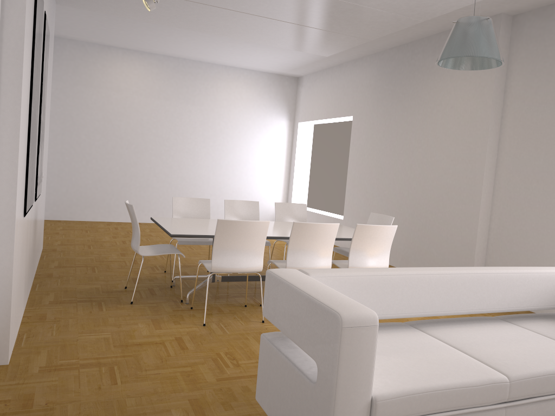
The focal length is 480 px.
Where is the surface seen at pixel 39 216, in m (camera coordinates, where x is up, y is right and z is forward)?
(-0.22, -2.70, 5.45)

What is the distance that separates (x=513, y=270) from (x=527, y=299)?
210 mm

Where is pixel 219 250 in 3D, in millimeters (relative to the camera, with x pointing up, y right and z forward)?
(-449, -497, 4102)

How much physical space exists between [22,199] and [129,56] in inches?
276

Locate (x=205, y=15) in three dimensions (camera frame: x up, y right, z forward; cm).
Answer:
(243, -95, 639)

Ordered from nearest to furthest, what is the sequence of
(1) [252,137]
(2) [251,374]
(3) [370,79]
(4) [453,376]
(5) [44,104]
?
(4) [453,376] < (2) [251,374] < (5) [44,104] < (3) [370,79] < (1) [252,137]

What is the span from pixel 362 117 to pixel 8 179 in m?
6.57

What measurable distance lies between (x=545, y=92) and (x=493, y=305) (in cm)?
352

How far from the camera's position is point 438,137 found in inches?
266

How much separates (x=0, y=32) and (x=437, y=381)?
3070 millimetres

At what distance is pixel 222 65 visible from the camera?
410 inches

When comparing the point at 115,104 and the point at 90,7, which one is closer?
the point at 90,7

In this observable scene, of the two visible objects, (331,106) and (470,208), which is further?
(331,106)

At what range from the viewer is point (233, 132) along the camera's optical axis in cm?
1065

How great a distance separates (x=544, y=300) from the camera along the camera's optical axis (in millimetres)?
3196

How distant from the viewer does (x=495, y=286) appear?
3.03 metres

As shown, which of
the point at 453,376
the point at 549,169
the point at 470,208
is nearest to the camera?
the point at 453,376

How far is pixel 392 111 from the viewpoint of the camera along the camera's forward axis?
7.77m

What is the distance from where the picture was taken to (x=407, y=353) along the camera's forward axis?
2400 mm

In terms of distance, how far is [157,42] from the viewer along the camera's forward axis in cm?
887

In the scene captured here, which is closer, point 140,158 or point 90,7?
point 90,7

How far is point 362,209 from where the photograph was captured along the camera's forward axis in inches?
332

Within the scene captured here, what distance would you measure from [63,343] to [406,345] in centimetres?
243
